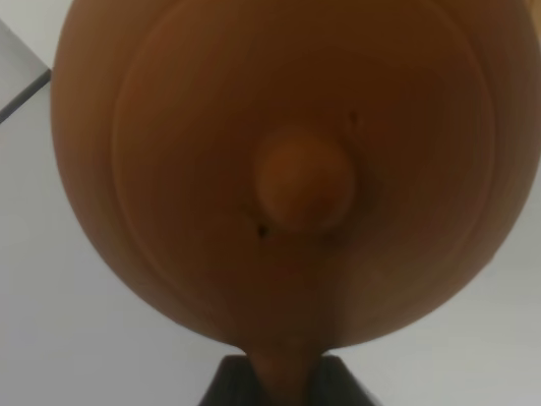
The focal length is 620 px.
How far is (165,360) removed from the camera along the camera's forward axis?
362mm

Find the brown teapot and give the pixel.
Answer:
(300, 152)

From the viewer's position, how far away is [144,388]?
363mm

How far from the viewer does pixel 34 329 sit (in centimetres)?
34.0

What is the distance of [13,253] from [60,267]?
0.025 m

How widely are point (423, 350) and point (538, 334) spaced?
6.0 centimetres

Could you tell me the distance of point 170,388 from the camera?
0.366 metres

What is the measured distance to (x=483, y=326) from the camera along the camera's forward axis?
0.965 feet

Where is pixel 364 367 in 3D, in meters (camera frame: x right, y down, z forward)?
(0.054, 0.095, 0.356)

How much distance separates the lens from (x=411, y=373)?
13.47 inches

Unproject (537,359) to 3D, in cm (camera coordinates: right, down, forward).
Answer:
(12.7, 7.4, 29.6)

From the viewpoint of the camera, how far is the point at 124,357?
1.176 feet

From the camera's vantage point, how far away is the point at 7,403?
1.109ft

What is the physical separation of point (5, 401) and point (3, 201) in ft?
0.356
